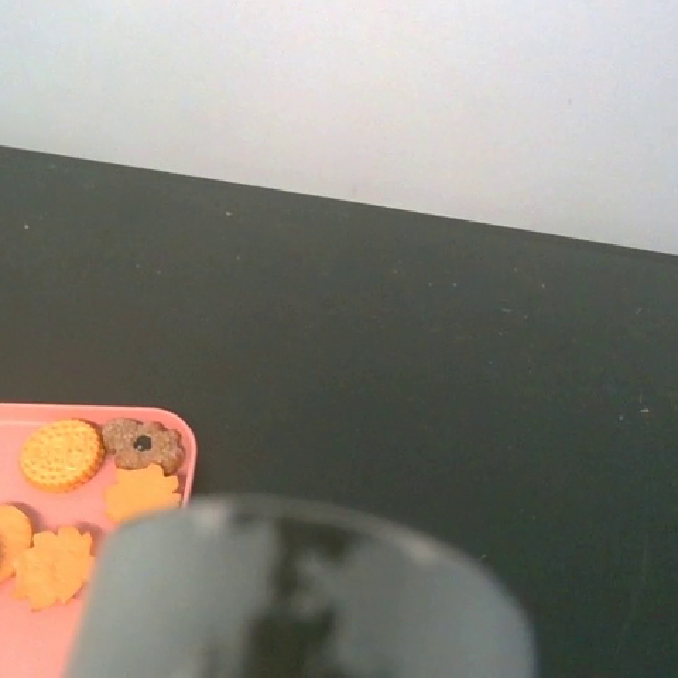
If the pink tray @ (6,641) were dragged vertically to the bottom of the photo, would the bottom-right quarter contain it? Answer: no
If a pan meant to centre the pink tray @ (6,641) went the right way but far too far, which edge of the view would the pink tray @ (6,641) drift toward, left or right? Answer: right
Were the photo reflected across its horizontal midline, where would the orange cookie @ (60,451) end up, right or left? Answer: left
